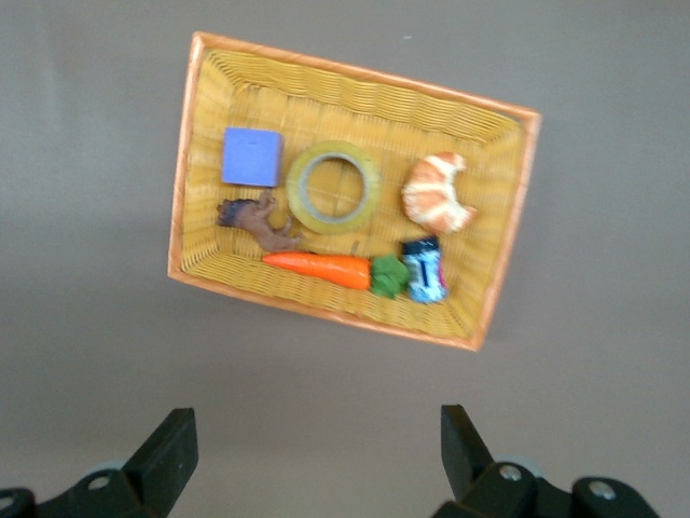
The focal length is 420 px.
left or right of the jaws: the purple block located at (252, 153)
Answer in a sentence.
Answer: To reach the purple block located at (252, 153), the hand has to go left.
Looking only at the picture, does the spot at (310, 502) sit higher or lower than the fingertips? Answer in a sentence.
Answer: In the picture, the spot at (310, 502) appears lower than the fingertips.
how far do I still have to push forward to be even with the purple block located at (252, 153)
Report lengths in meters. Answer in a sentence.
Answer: In the pointing direction, the distance still to close between the jaws and the purple block located at (252, 153) is 0.332 m.
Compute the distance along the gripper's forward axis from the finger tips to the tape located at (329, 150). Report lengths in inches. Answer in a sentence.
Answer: The gripper's remaining advance to be level with the tape located at (329, 150) is 14.1 in.
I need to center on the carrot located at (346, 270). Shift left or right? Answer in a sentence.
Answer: In the photo, the carrot located at (346, 270) is found to the right of the gripper.
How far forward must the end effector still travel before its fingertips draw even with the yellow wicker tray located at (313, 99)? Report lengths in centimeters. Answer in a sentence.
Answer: In the gripper's forward direction, the gap from the tips to the yellow wicker tray located at (313, 99) measures 38.0 cm.
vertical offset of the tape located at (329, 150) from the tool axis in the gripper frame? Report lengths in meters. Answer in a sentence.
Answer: The gripper's vertical error to the tape located at (329, 150), expressed in its own frame, is 0.152 m up.
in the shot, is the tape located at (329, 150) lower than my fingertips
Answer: No.
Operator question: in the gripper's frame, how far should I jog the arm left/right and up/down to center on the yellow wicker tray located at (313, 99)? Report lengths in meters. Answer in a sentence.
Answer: The in-plane displacement from the gripper axis to the yellow wicker tray located at (313, 99) amounts to 0.028 m to the left and 0.217 m up.
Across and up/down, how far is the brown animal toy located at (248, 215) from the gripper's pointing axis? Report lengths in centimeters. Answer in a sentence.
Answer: Aligning the claw with the brown animal toy located at (248, 215) in the tool frame takes 11.1 cm to the left and 7.4 cm up.
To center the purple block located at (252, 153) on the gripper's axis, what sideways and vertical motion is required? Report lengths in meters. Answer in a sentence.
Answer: In the end effector's frame, pointing the fingers straight at the purple block located at (252, 153) calls for a shift of 0.094 m to the left and 0.144 m up.
